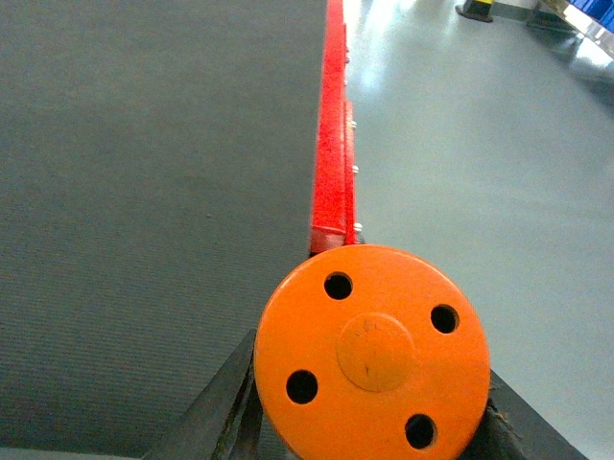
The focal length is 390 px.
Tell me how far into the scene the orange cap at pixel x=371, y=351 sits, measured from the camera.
7.0 cm
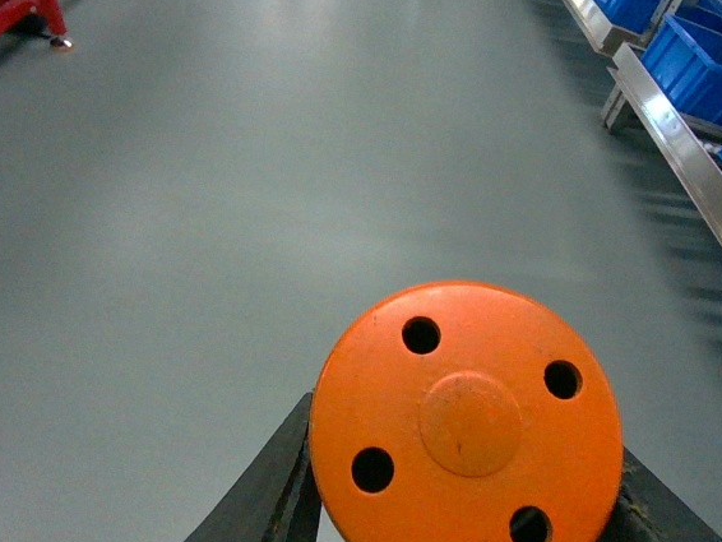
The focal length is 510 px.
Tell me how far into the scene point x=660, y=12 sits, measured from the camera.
189.1 cm
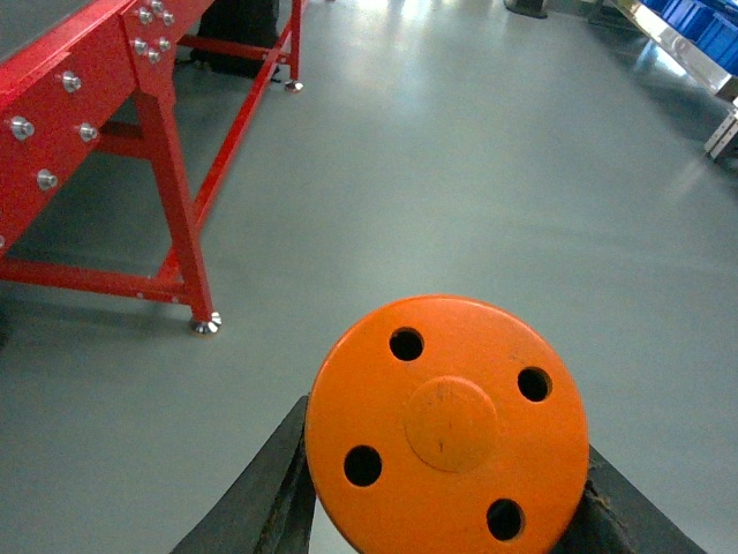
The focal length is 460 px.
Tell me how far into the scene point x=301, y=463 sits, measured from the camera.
7.6 cm
